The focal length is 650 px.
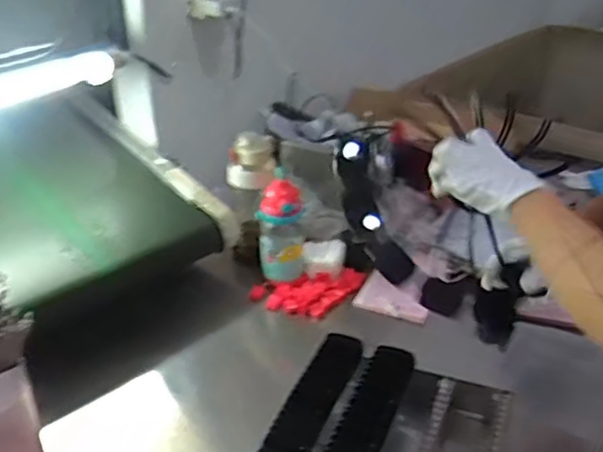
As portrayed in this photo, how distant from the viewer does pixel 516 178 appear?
0.718 m

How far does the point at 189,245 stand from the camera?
115.9 centimetres

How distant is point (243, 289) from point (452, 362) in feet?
3.266

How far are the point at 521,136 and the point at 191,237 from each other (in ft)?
3.326

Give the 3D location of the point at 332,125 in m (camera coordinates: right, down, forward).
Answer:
(0.061, -0.197, 1.268)

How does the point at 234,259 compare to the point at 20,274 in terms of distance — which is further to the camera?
the point at 234,259

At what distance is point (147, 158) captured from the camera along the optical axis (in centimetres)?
128.5

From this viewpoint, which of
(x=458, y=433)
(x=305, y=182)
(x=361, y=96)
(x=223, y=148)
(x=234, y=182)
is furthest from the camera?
(x=361, y=96)

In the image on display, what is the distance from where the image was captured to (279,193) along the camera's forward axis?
3.667 ft

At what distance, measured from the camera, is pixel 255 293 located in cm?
117.1

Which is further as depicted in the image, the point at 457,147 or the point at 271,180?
the point at 271,180

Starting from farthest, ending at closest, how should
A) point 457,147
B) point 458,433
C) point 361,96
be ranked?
point 361,96, point 458,433, point 457,147

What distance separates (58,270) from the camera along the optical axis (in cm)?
101.8

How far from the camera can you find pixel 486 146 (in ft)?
2.514

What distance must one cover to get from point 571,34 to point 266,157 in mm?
1952

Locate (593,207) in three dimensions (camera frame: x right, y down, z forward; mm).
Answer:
(407, -25, 916)

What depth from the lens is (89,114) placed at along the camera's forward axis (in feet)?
4.342

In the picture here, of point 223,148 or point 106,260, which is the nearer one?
point 106,260

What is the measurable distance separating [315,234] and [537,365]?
3.845 feet

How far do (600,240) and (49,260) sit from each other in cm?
78.8

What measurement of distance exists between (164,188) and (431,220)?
0.518 m

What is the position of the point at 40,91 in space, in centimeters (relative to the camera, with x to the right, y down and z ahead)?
(-48.1, -24.8, 118.1)

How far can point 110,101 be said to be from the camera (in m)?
1.332
